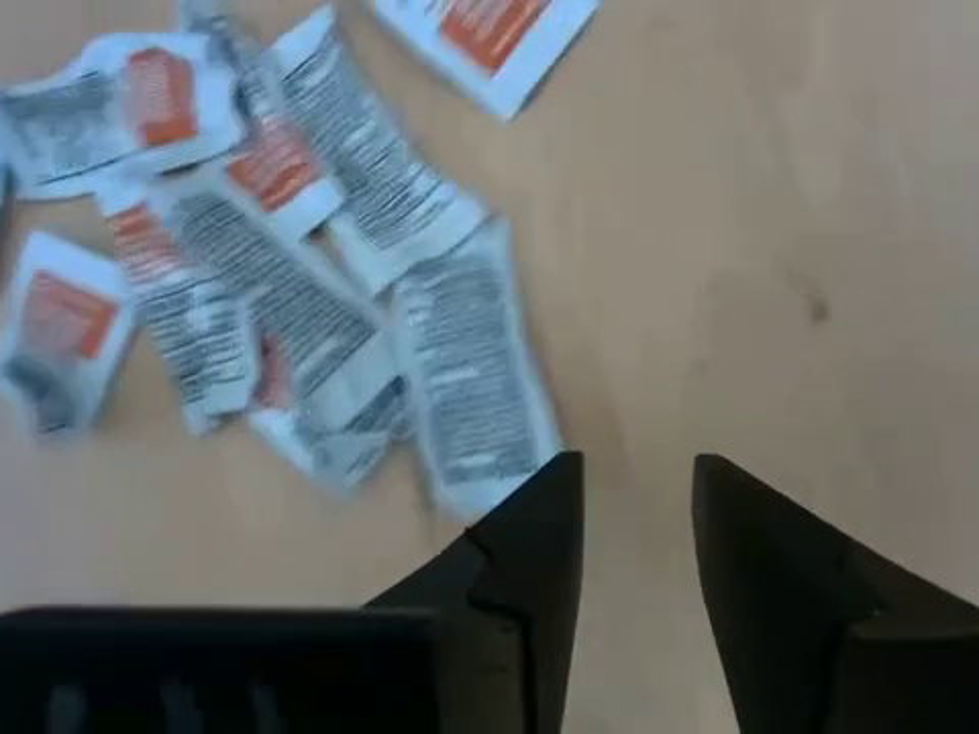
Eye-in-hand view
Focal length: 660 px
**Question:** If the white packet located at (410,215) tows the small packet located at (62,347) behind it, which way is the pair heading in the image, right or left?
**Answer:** right

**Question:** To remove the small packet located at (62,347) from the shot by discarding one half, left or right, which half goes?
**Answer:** left

